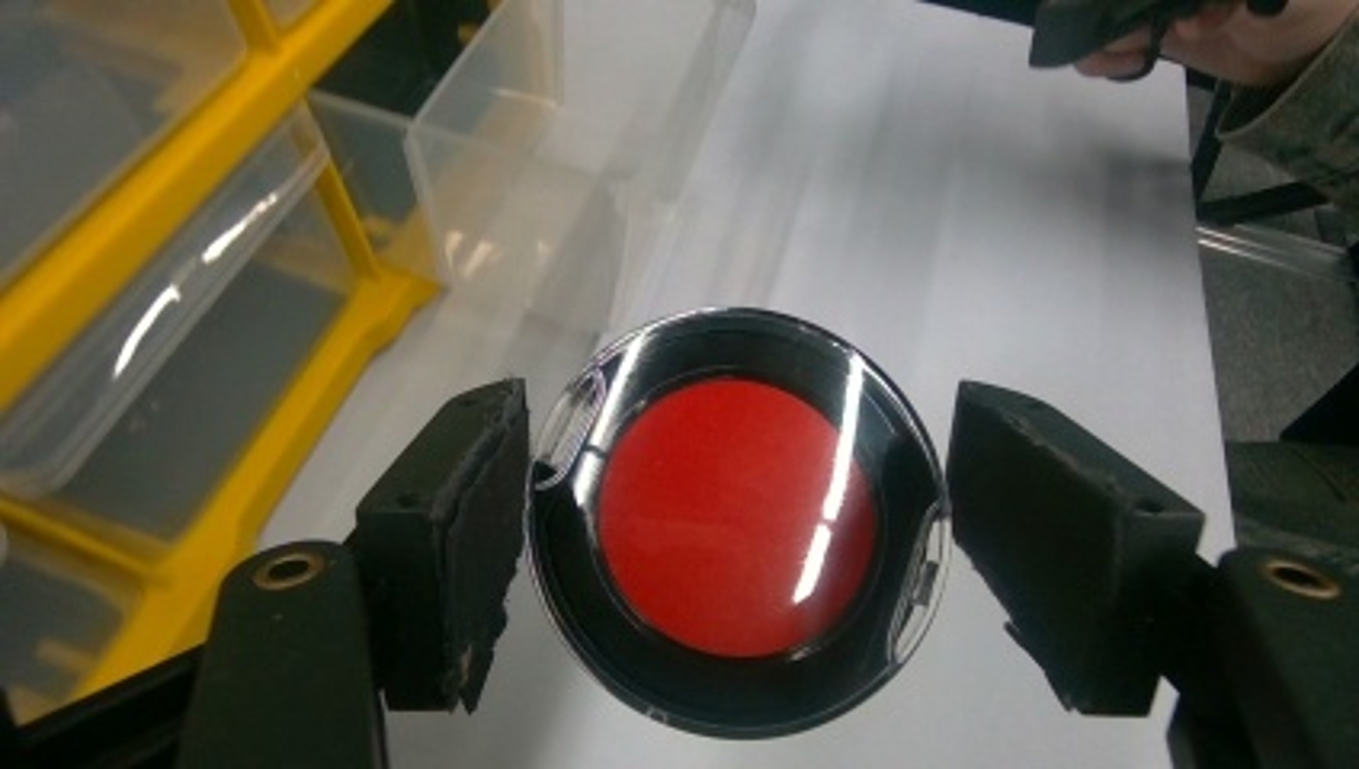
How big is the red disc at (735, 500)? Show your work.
True size ≈ 3.3 cm
Endpoints: (735, 379), (735, 655)
Size in pixels = 655 - 379 = 276 px
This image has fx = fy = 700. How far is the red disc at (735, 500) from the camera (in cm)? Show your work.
Depth = focal length · true size / size in pixels = 700 · 3.3 / 276 = 8.4 cm
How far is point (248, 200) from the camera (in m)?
0.184
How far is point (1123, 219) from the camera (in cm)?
35.6
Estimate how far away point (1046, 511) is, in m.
0.076
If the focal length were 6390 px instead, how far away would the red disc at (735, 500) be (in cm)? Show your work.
Depth = focal length · true size / size in pixels = 6390 · 3.3 / 276 = 76.4 cm
